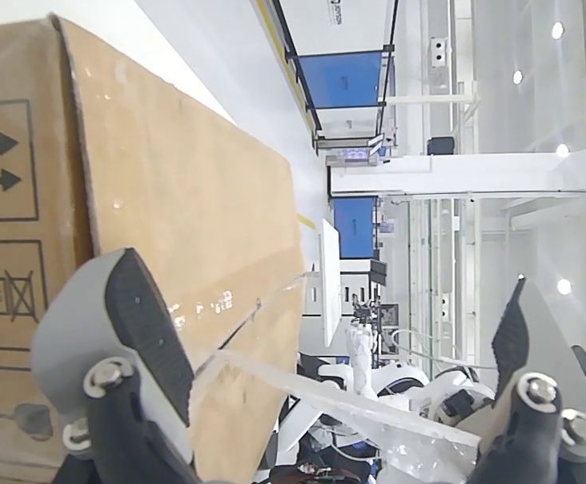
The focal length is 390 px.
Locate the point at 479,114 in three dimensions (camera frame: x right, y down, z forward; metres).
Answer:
(3.214, -2.212, 6.446)

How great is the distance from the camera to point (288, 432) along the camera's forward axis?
2.031m

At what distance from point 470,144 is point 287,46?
13.562 feet

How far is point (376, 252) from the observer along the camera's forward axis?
6806 mm

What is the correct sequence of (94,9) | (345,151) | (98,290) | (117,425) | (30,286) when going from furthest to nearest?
(345,151), (94,9), (30,286), (98,290), (117,425)

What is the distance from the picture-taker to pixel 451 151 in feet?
21.643

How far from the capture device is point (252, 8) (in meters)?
3.045

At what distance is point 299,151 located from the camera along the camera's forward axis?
5.008 meters

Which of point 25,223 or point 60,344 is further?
point 25,223

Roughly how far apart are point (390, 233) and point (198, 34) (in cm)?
558.4

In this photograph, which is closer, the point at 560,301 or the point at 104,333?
the point at 104,333

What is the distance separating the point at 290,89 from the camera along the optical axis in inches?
174.43

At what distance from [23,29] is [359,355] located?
195.4 cm

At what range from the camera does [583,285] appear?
571.5 centimetres

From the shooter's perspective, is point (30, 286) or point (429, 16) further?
point (429, 16)

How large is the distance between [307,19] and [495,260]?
5102 millimetres

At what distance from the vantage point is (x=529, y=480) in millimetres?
60

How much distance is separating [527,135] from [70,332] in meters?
7.574

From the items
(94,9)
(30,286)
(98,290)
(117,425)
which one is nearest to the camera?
(117,425)

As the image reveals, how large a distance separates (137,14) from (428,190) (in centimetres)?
638.6

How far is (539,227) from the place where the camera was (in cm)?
605.9

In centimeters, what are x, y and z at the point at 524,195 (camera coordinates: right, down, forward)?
(378.1, -76.7, 595.5)

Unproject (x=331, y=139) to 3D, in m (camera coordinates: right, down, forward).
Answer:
(0.656, -1.750, 6.574)
